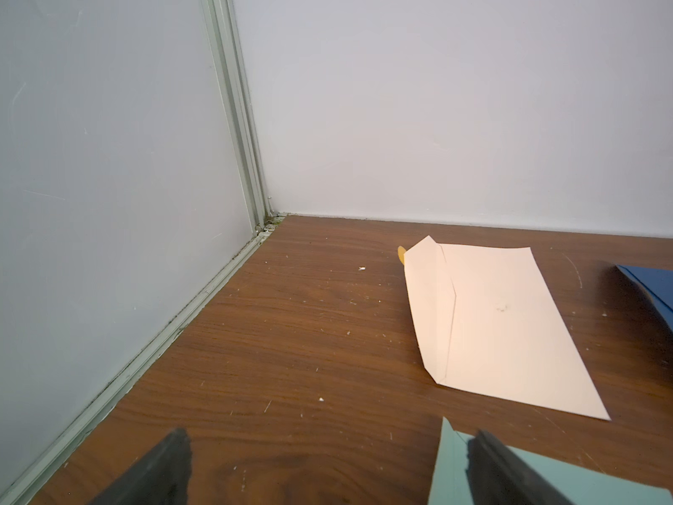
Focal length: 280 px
What depth would a depth sensor at the camera report for the spot at pixel [123, 290]? Tell me briefly.
11.7 in.
I'm wondering how far the spot at pixel [364, 244] is from the spot at pixel [561, 252]. Tell me briefly.
Best guess: 10.2 in.
Tell me the distance between the camera and the spot at pixel [364, 244]. Tell me briefly.
That's 17.2 in.
closer to camera: the spot at pixel [238, 227] or the spot at pixel [621, 400]? Tell me briefly.
The spot at pixel [621, 400] is the nearer one.
Let me know the depth of the spot at pixel [414, 291]. Tell me briefly.
Maybe 11.3 in.
Is the separation between the spot at pixel [292, 41] and the camera under 8 in?
Nope.
